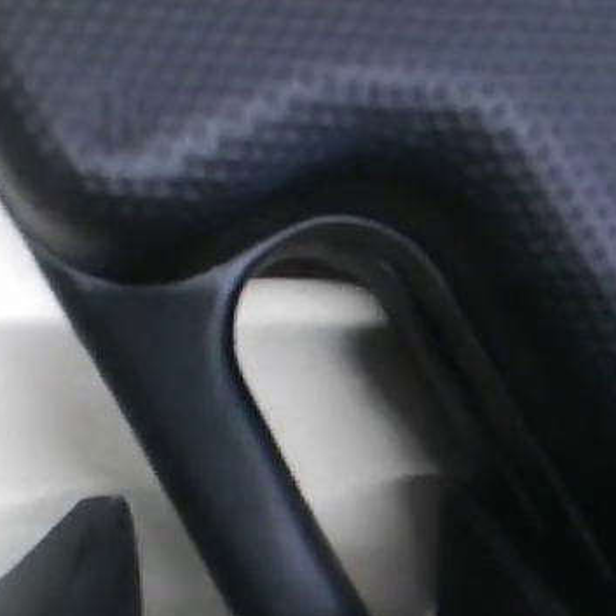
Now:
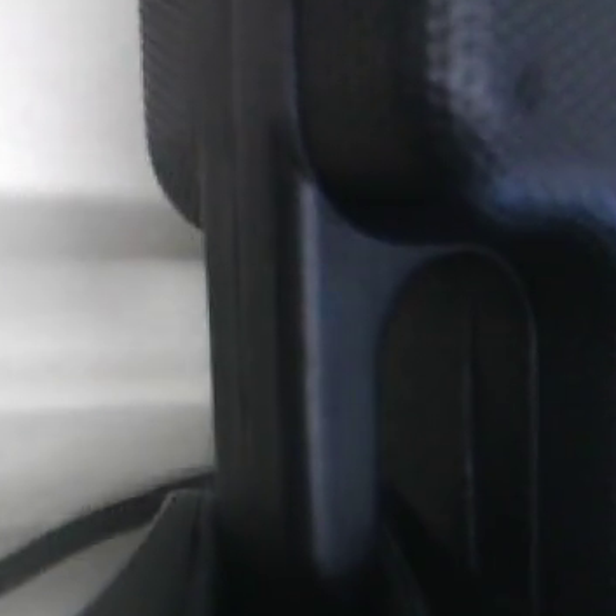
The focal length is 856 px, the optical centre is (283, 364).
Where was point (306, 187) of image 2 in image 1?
moved
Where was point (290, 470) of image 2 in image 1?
moved
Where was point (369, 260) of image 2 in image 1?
moved
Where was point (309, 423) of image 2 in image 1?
moved
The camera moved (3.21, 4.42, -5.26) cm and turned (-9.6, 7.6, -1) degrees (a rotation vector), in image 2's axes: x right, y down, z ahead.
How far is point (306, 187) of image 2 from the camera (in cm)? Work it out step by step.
Same point in image 1: it moved, so can't triangulate
Estimated depth ≈ 8.7 cm
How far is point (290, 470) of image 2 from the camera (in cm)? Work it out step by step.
Same point in image 1: it moved, so can't triangulate
Estimated depth ≈ 9.2 cm
